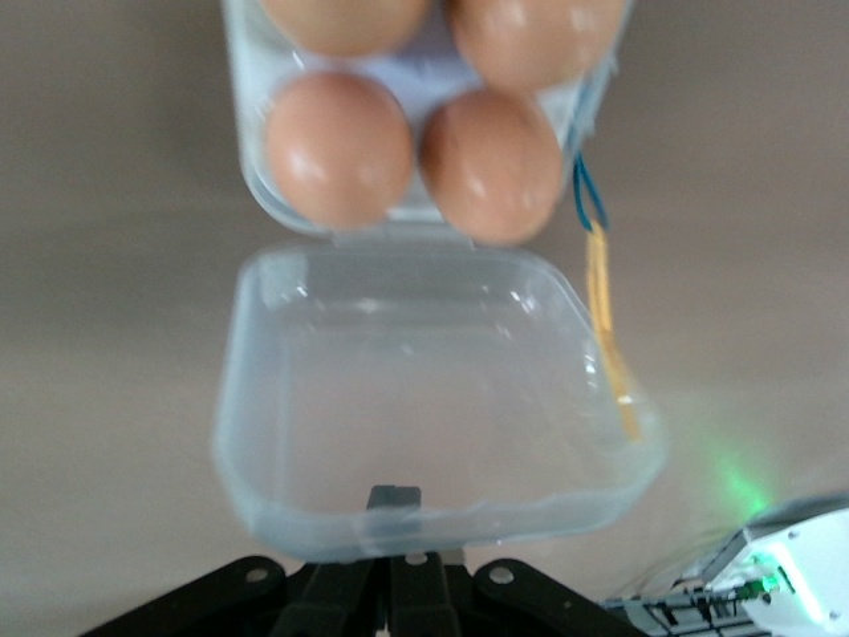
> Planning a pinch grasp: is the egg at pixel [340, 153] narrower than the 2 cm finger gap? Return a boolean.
False
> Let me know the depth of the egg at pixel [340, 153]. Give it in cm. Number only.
13.2
